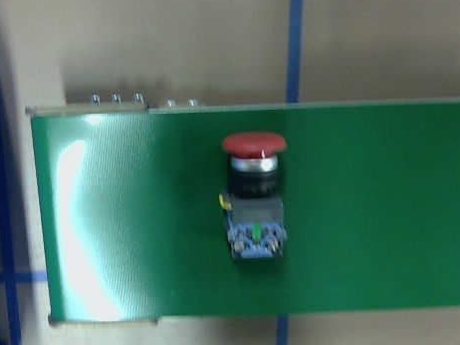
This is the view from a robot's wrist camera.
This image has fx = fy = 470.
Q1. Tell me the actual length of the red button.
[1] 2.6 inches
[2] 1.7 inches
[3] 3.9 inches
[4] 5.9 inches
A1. 2

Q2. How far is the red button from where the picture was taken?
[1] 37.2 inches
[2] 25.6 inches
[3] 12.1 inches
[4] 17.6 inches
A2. 3

